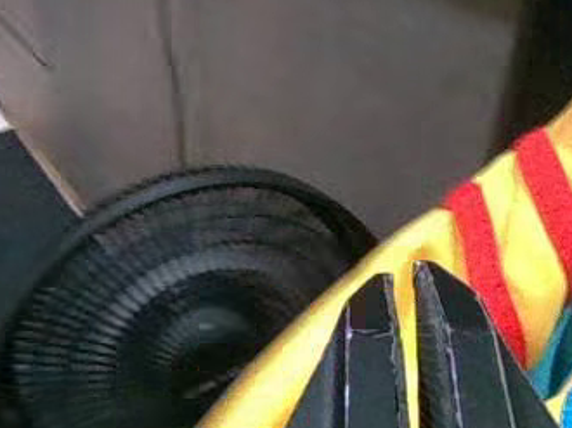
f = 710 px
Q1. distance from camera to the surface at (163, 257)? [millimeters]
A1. I'd say 526 millimeters.

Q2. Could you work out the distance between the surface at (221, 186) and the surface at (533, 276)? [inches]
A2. 15.0 inches

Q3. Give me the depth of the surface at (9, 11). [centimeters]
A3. It's 125.5 centimeters away.

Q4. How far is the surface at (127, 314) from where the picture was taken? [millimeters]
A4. Roughly 527 millimeters.

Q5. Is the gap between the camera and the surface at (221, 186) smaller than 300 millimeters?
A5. No.

